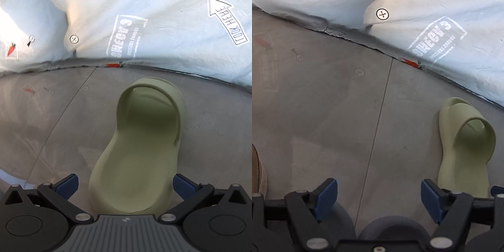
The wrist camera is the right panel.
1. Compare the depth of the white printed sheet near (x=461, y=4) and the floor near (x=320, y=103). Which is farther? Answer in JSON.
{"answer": "white printed sheet"}
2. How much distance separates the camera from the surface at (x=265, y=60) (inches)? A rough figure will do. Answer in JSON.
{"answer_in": 14}
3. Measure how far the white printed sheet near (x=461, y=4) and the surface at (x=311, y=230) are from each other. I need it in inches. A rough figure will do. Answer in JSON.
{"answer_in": 20}
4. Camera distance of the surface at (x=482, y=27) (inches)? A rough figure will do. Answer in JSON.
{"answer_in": 17}
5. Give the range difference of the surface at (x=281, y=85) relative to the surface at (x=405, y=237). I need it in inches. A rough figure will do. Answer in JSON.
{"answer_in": 5}
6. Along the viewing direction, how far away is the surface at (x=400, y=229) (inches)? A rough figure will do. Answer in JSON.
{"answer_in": 9}
